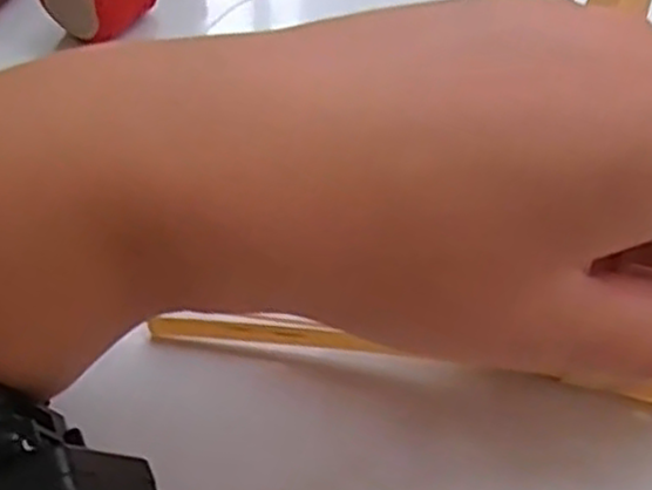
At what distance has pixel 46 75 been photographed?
0.493 feet

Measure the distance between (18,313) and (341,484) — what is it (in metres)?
0.098

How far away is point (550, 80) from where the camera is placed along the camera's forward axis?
0.154m

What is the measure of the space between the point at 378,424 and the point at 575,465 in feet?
0.157

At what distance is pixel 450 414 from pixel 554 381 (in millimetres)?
29

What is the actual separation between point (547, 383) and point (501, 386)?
1.2 centimetres

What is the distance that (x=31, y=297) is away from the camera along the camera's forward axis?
13.7cm

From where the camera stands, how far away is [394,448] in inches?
8.27

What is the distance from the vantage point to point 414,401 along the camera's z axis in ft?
0.718

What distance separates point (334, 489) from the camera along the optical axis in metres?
0.202

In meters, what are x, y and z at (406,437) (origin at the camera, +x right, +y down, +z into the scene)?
(0.020, 0.048, 0.212)

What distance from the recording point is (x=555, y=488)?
0.208 m

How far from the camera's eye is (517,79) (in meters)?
0.154

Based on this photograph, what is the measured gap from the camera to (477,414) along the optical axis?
0.218m

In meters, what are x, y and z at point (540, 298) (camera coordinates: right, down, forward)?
(0.037, 0.010, 0.155)

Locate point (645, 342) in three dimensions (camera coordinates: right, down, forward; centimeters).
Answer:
(6.0, 1.9, 17.1)

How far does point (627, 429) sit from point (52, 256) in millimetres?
154
